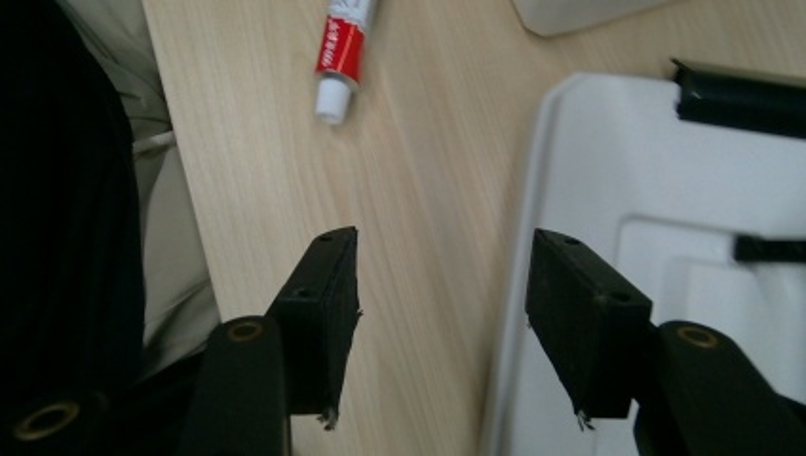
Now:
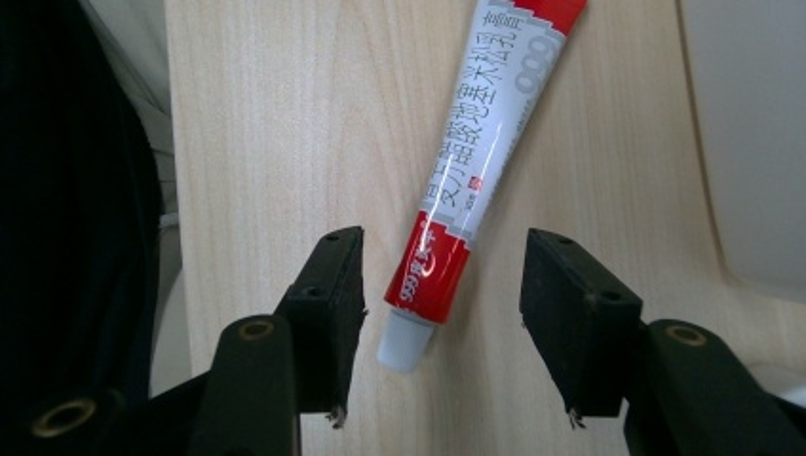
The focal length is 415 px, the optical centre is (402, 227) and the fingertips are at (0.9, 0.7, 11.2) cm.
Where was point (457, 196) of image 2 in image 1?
[348, 0]
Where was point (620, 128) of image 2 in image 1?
out of view
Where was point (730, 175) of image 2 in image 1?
out of view
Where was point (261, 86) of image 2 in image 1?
out of view
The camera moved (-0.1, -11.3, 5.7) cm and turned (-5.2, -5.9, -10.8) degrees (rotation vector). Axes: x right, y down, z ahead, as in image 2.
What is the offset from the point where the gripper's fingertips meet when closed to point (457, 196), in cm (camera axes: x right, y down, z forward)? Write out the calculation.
Match in image 1: (348, 0)
Lens distortion: small
With the camera's turn undone = (348, 0) rotated by (5.2, 5.9, 10.8) degrees = (438, -53)
Shift in y = -53 − 196 = -249 px
Pixels from centre = -53 − 227 = -280 px
Depth = (focal length × move down − pixels from centre × move ahead) / shift = (415 × (-11.3) − (-280) × 5.7) / (-249) = (-4689.5 − (-1596)) / (-249) = -3093.5 / (-249) = 12.4 cm
Right of the camera = (x − centre x) × depth / focal length = (457 − 402) × 12.4 / 415 = 1.6 cm
Down from the camera = (y − centre y) × depth / focal length = (196 − 227) × 12.4 / 415 = -0.9 cm
From the fingertips = (right, down, depth) − fingertips = (1.6, -0.9, 12.4) − (0.9, 0.7, 11.2) = (0.7, -1.6, 1.2) cm
Is that point where the fingertips would close? no
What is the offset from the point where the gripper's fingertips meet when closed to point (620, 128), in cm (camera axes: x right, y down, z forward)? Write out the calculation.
Match in image 1: out of view, so can't triangulate
Depth by eye ≈ 13.9 cm
Right of the camera = (x − centre x) × depth / focal length = (620 − 402) × 13.9 / 415 = 7.3 cm
Down from the camera = (y − centre y) × depth / focal length = (128 − 227) × 13.9 / 415 = -3.3 cm
From the fingertips = (right, down, depth) − fingertips = (7.3, -3.3, 13.9) − (0.9, 0.7, 11.2) = (6.4, -4.0, 2.7) cm
Is that point where the fingertips would close? no
